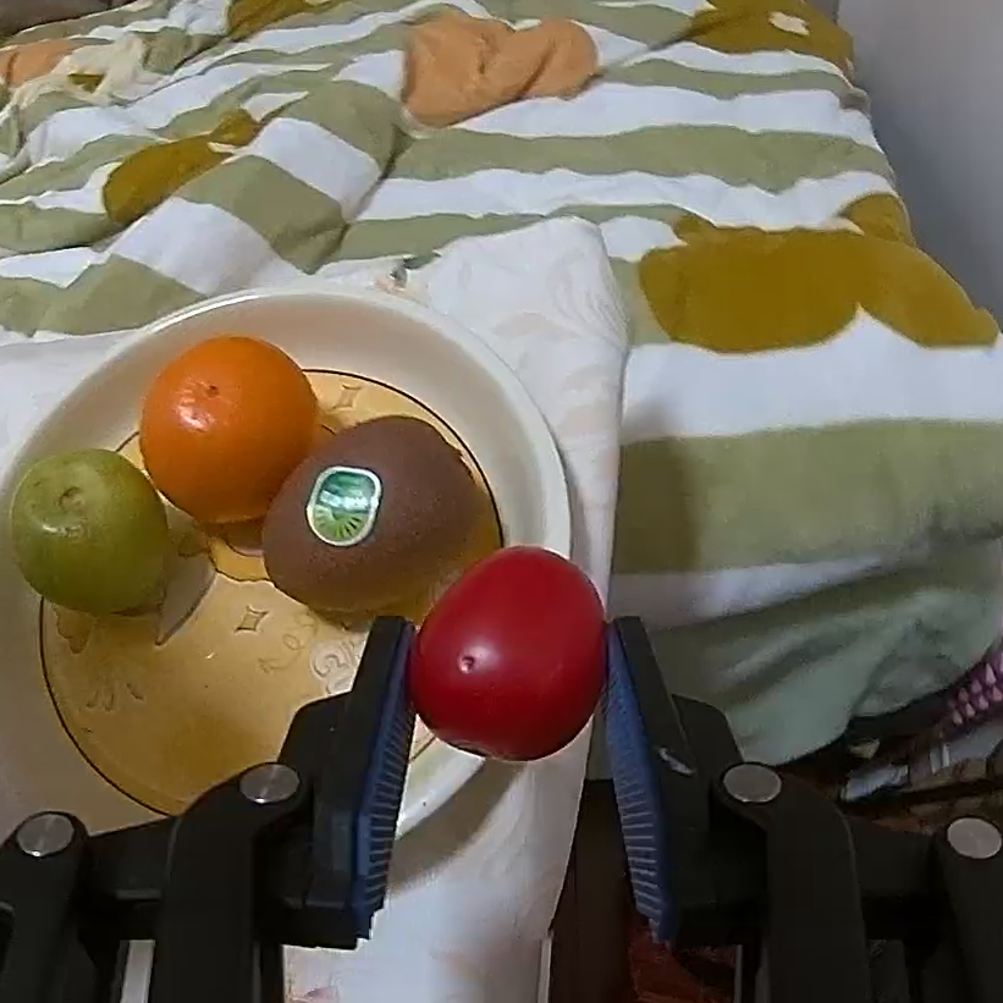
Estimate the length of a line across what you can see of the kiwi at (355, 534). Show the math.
Actual size ~ 6.1 cm
Edges: (292, 598), (448, 442)
Size in pixels = sqrt((448 - 292)**2 + (598 - 442)**2) = 221 px
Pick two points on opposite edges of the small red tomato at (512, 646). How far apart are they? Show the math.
Actual size ~ 3.4 cm
Edges: (486, 753), (537, 548)
Size in pixels = sqrt((537 - 486)**2 + (753 - 548)**2) = 211 px
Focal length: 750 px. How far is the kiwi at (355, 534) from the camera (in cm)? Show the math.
Depth = focal length * actual size / size in pixels = 750 * 6.1 / 221 = 20.7 cm
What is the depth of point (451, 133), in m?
0.699
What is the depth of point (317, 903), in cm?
6.3
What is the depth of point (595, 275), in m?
0.280
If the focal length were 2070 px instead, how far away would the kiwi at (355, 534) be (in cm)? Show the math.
Depth = focal length * actual size / size in pixels = 2070 * 6.1 / 221 = 57.1 cm
